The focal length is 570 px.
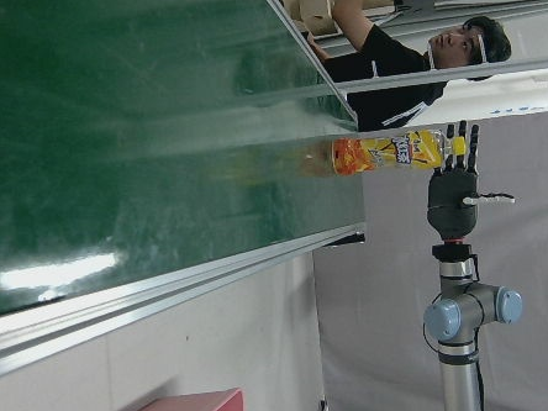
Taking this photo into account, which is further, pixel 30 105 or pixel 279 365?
pixel 279 365

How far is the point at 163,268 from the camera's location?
0.298 meters

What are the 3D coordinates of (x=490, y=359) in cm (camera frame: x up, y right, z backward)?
(-43.6, 61.2, -161.0)

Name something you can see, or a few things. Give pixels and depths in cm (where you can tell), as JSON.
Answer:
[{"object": "bottle", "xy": [389, 151]}, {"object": "person", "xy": [394, 64], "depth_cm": 185.4}]

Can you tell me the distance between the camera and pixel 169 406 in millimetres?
678

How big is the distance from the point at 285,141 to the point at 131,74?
0.348 metres

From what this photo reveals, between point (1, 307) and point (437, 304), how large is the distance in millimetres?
1093

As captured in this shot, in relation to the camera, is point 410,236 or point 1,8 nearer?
point 1,8

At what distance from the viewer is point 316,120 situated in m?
0.857

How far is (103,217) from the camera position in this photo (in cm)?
24.5

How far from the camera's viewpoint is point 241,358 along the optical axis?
1040 mm

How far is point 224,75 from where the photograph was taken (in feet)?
1.378

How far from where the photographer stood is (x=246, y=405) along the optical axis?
1.049 m

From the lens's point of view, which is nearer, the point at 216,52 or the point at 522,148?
the point at 216,52

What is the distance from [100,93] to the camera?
0.247 meters

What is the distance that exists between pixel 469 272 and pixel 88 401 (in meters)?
0.940

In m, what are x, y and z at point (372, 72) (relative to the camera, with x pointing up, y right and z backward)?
(0.443, 0.326, -1.863)

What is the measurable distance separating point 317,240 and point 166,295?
0.499 meters
